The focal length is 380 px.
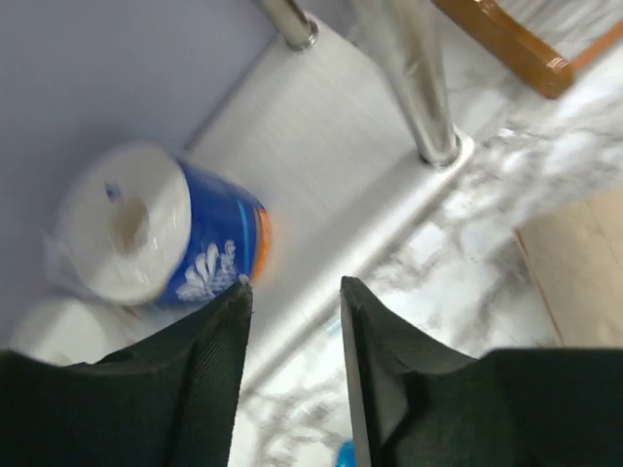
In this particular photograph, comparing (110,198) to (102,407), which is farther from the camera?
(110,198)

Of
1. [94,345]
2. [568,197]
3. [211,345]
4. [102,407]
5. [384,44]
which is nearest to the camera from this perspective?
[102,407]

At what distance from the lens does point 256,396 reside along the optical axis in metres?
0.378

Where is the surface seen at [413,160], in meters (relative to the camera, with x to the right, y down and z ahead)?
(0.071, -0.057, 0.277)

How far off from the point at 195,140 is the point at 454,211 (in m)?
0.243

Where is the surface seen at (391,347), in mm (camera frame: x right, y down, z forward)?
(16, 23, 79)

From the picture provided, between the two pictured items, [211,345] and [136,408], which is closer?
[136,408]

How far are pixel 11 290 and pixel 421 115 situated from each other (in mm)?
382

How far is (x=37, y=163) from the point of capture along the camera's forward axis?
0.281 m

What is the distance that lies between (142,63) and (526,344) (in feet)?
1.180

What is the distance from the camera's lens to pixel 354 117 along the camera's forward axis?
0.298m

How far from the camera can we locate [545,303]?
0.222m

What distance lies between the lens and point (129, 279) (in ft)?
0.784

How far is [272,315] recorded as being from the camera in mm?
308

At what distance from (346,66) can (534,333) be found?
0.256m

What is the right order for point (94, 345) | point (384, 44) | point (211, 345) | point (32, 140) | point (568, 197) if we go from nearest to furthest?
point (211, 345)
point (384, 44)
point (94, 345)
point (32, 140)
point (568, 197)

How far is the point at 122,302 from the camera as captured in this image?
0.797 feet

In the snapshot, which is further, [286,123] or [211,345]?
[286,123]

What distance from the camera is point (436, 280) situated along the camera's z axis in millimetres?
324

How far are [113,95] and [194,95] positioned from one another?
6.8 centimetres

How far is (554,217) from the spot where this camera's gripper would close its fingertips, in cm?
15.6

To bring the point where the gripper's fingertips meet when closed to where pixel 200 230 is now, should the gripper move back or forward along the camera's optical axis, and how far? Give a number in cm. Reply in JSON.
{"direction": "forward", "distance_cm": 8.9}

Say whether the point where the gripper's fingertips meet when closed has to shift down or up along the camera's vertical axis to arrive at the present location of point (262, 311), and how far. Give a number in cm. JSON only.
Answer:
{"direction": "down", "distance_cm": 4.1}

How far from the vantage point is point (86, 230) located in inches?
9.98

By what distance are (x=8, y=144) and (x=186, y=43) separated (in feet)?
0.473

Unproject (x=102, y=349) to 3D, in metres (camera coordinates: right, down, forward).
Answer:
(-0.130, 0.068, 0.232)

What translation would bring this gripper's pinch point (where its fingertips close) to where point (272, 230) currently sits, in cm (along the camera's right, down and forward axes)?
(-2.8, -2.5, 16.6)
